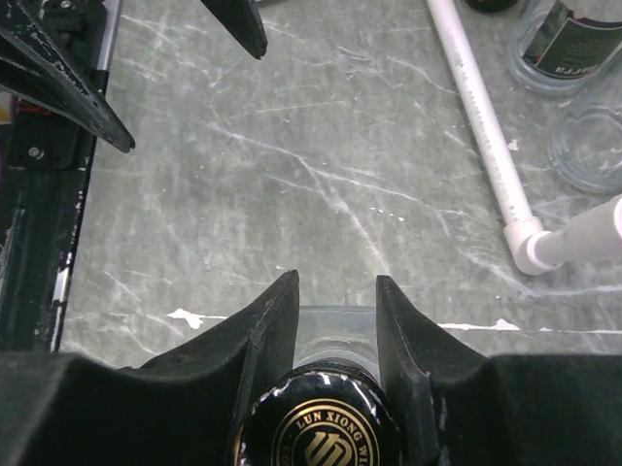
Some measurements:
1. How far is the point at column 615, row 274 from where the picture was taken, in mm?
365 mm
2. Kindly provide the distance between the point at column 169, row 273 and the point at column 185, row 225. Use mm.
49 mm
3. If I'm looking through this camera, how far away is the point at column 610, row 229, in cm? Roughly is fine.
22 cm
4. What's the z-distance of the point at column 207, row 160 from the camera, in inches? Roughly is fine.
18 in
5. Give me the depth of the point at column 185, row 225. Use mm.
434 mm
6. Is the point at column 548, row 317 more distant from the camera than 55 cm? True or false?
false
